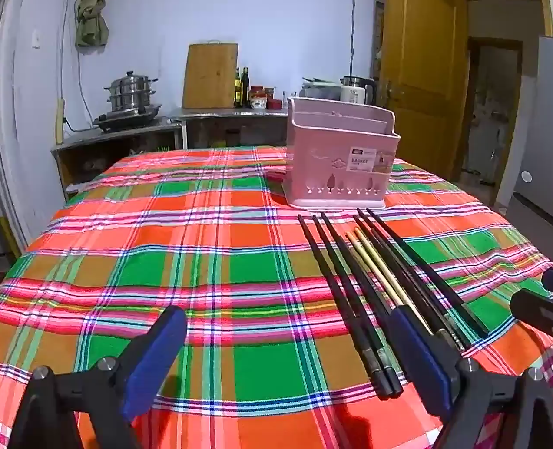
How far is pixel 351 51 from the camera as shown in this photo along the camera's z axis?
1560 millimetres

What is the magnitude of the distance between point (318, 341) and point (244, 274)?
0.092m

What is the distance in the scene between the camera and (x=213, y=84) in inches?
57.09

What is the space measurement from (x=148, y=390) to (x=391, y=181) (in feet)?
1.609

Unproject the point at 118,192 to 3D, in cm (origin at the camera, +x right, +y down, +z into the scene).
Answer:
(-25.3, -5.3, 37.3)

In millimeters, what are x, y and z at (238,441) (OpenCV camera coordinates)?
(-22, 115, 106)

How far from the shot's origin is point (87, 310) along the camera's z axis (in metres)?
0.174

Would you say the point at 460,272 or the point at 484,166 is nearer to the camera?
the point at 460,272

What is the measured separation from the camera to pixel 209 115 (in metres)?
1.189

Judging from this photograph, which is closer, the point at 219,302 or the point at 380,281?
the point at 219,302

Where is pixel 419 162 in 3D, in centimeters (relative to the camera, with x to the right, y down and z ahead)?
(104.4, -46.2, 172.1)

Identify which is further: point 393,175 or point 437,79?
point 437,79

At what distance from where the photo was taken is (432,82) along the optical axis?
4.667ft

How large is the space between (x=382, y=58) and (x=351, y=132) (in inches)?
56.99

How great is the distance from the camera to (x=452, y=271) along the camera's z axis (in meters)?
0.242

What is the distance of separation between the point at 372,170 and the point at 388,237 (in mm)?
98

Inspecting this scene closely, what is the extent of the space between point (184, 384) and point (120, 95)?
4.809 feet

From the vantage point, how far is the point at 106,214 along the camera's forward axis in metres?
0.313

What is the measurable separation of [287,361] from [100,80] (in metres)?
1.892

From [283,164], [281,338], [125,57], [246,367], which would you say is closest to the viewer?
[246,367]

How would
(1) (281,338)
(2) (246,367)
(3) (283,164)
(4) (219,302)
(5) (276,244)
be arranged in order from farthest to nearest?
(3) (283,164)
(5) (276,244)
(4) (219,302)
(1) (281,338)
(2) (246,367)

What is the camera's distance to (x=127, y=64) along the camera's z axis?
4.178ft

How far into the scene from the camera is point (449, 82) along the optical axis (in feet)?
4.753
